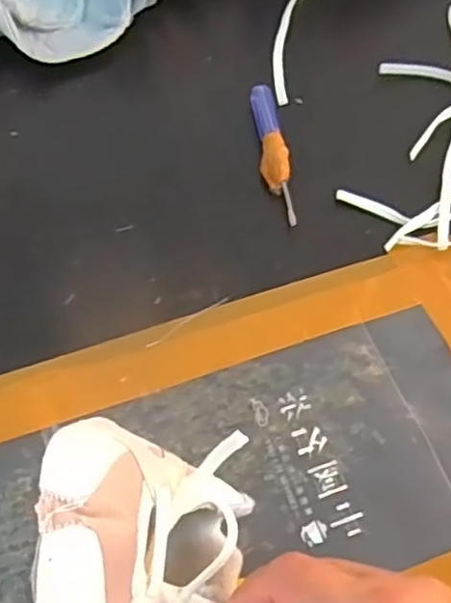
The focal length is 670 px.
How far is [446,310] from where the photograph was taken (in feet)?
1.323

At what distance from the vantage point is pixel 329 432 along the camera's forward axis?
0.362 metres

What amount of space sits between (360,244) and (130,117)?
0.639ft

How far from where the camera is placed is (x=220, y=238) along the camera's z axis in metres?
0.441

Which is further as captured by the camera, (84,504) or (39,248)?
(39,248)

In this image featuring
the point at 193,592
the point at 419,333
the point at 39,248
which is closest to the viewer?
the point at 193,592

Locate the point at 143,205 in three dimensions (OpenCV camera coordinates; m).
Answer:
(-0.054, -0.062, 0.457)

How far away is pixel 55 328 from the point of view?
411mm

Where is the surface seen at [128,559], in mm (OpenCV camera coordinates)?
(-36, 96, 244)

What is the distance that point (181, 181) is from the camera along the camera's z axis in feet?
1.528

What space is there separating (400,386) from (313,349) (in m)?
0.054

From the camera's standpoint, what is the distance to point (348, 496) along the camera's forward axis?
34.2 cm

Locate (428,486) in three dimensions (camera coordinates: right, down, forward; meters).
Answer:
(0.108, 0.098, 0.344)

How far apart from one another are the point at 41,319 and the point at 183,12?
1.040ft

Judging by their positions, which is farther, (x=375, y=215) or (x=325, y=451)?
(x=375, y=215)

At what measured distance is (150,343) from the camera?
0.398m

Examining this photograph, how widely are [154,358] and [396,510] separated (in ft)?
0.526

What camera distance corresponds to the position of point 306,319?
0.401 metres

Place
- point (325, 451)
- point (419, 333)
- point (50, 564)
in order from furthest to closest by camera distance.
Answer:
1. point (419, 333)
2. point (325, 451)
3. point (50, 564)

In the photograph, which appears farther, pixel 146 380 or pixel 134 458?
pixel 146 380

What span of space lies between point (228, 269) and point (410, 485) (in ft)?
0.563

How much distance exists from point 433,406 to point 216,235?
0.572 feet

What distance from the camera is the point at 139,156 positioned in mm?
481
